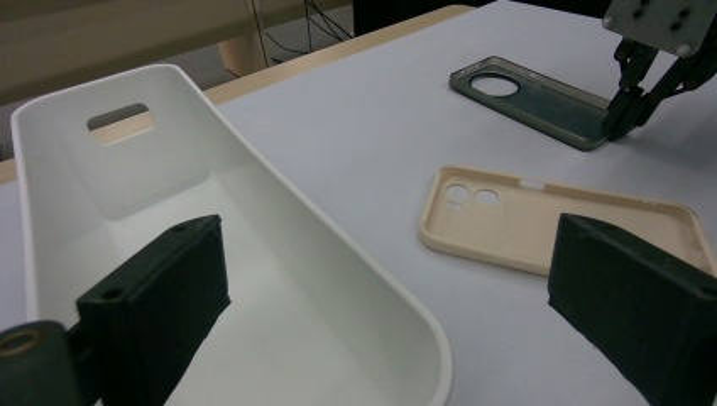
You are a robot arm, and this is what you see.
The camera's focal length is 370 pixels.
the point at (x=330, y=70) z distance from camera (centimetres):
45.9
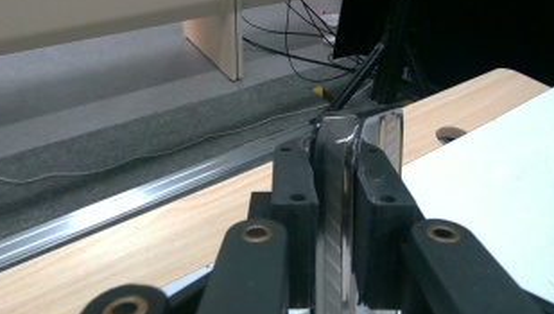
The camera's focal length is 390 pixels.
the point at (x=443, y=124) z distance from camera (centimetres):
51.2
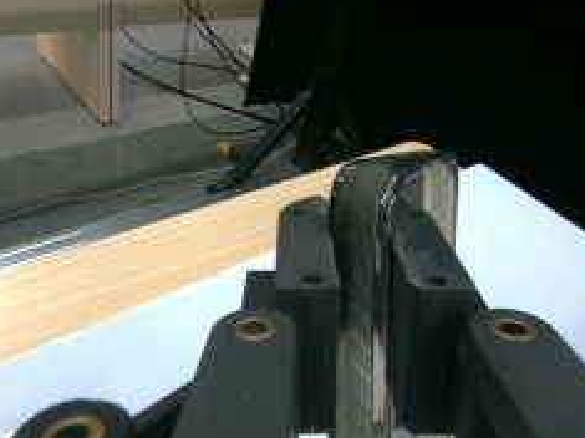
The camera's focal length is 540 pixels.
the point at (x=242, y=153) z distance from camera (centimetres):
178.7
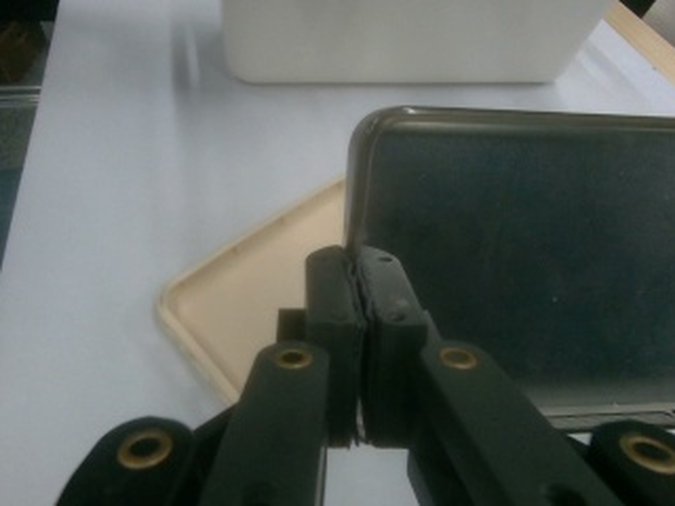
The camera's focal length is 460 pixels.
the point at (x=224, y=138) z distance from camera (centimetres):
27.9
